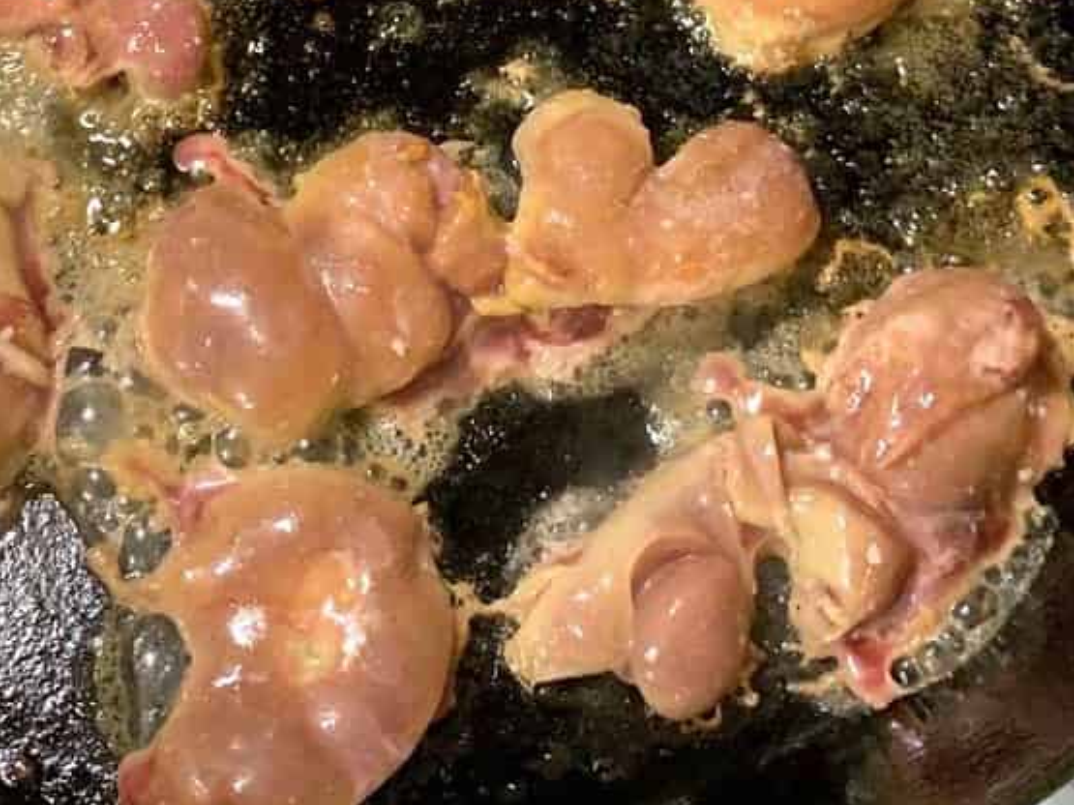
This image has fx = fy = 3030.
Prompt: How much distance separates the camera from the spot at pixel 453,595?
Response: Roughly 45.7 cm

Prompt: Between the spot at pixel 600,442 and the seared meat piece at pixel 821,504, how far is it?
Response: Roughly 3.6 cm

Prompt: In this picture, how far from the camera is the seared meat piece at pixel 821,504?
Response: Roughly 45.3 cm

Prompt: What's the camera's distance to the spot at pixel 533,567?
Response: Roughly 45.8 cm

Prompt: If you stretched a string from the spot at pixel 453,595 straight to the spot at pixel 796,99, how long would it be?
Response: Roughly 10.0 cm

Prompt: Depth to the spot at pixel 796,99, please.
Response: Roughly 49.0 cm

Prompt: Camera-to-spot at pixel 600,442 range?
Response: Roughly 46.7 cm

